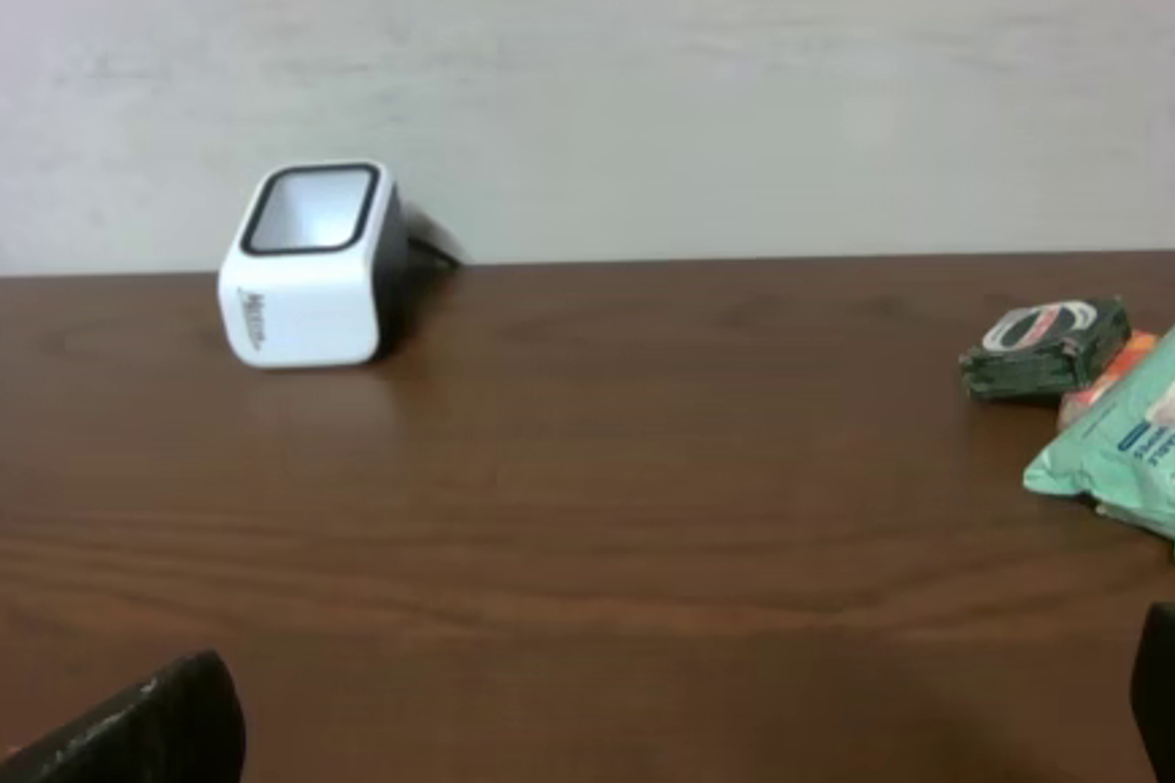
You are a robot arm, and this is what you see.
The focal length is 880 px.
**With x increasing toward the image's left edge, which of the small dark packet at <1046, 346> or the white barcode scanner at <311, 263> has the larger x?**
the white barcode scanner

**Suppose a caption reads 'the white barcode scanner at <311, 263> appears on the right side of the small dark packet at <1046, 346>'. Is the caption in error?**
yes

